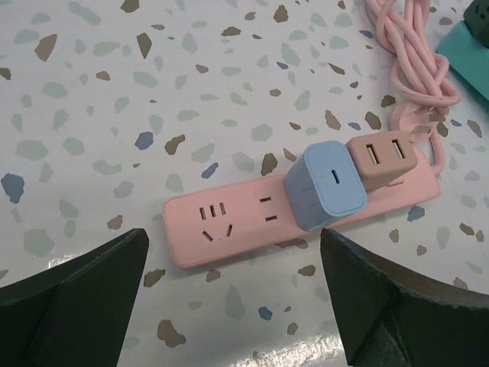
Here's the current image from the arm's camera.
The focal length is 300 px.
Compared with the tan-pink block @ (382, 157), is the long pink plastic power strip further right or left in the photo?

left

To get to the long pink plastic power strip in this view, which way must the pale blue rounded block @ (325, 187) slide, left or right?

left

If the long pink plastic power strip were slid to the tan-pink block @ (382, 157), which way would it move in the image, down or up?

up

